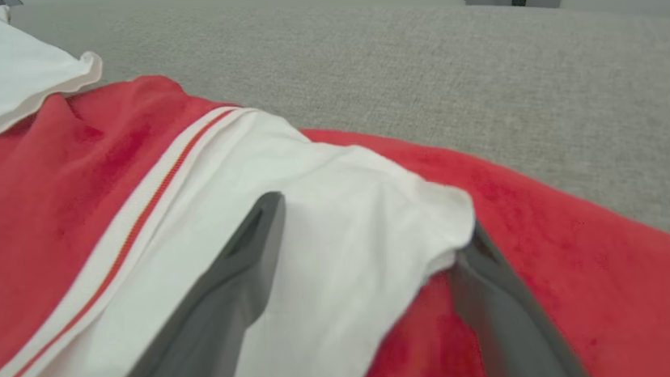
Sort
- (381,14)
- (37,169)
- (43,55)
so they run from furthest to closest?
(381,14), (43,55), (37,169)

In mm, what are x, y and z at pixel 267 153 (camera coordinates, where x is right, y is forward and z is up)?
(-23, 137, 12)

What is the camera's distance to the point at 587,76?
0.566 feet

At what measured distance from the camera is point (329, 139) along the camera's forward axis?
0.157 meters

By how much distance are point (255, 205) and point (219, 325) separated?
34mm

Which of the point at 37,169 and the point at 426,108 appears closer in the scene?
the point at 37,169

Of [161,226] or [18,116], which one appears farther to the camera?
[18,116]

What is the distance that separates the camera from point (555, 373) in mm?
60

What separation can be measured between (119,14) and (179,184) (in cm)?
26.6

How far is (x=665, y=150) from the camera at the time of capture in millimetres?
136

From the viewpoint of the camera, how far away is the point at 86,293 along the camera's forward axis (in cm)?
12.0

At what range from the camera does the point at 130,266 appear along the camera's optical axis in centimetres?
12.5

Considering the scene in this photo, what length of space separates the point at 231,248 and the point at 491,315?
54 millimetres

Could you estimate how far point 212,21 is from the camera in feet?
0.942

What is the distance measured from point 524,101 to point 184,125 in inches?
5.68

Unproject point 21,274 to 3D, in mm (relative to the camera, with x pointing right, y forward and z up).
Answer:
(-94, 124, -26)

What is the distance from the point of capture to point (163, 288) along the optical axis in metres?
0.113

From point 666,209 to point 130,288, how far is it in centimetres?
16.8

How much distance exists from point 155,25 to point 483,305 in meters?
0.311

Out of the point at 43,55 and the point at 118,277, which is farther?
the point at 43,55

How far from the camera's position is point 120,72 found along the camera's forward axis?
0.250 metres

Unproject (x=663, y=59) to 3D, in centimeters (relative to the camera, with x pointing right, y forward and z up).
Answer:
(15.7, 17.5, 6.2)

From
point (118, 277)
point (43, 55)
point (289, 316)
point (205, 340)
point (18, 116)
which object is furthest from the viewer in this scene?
point (43, 55)
